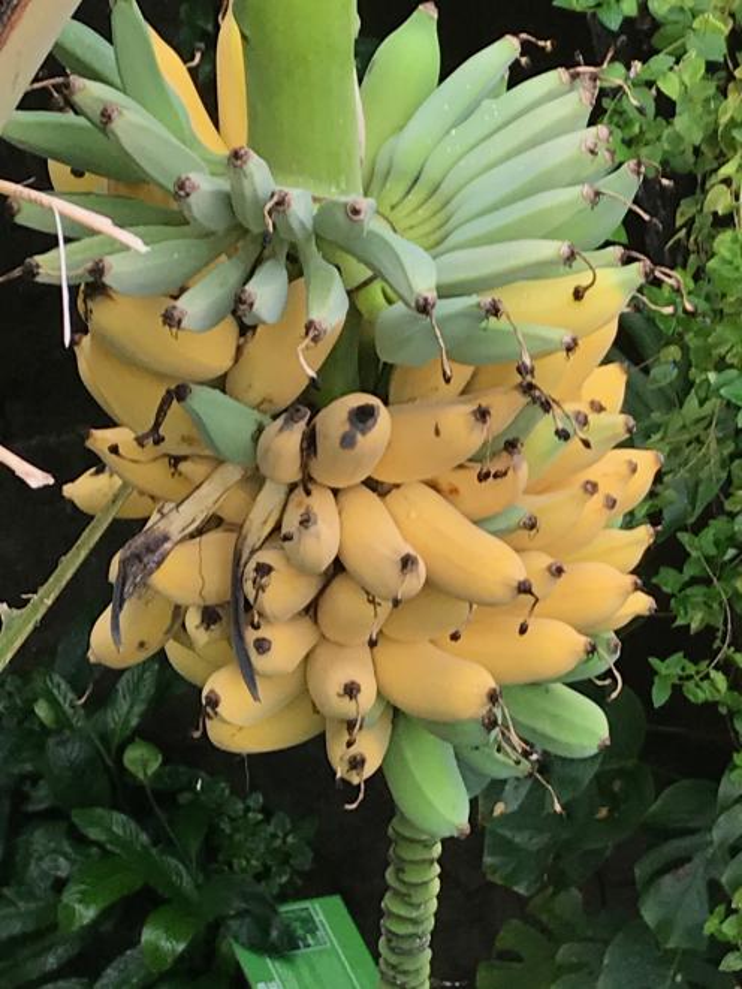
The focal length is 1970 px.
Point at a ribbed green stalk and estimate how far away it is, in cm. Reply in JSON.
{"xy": [409, 907], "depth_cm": 135.0}
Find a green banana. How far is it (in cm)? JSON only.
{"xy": [554, 216], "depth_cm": 114.2}
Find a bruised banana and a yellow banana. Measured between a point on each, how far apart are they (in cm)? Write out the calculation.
Bruised banana: pixel (455, 548), depth ~ 117.1 cm
Yellow banana: pixel (564, 301), depth ~ 116.2 cm
Gap across the image ~ 15.9 cm
Depth gap = 117.1 - 116.2 = 0.9 cm
Distance = sqrt(gap across the image**2 + depth gap**2) = sqrt(15.9**2 + 0.9**2) = 15.9 cm
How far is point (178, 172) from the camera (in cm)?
110.1
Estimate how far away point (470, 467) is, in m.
1.20
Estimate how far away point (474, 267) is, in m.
1.11
